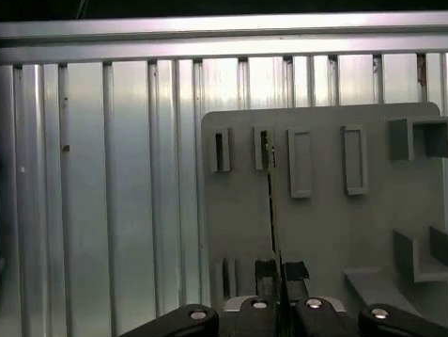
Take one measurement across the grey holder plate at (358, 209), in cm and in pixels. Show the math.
Physical span ≈ 20.7 cm
Edge pixels: (207, 222), (444, 212)
Span in pixels = √((444 - 207)² + (222 - 212)²) = 237 px
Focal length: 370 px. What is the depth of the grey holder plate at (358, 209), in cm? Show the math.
Depth = focal length × physical span / span in pixels = 370 × 20.7 / 237 = 32.3 cm
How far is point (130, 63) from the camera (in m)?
0.328
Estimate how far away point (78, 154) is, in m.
0.328
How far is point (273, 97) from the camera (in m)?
0.330
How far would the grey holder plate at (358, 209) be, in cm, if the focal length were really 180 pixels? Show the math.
Depth = focal length × physical span / span in pixels = 180 × 20.7 / 237 = 15.7 cm
